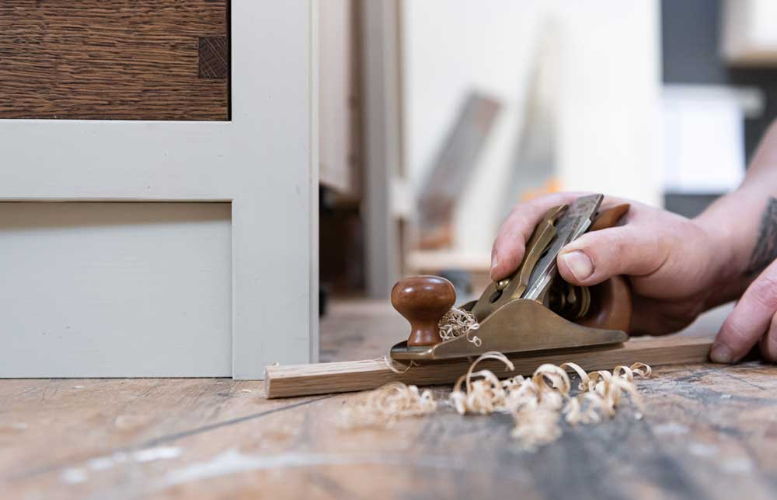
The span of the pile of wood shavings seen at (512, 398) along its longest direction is 24.1 cm.
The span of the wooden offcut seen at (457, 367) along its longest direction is 41.2 cm.
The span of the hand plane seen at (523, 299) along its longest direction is 23.1 cm.
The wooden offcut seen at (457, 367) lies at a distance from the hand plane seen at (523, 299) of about 8.8 cm.
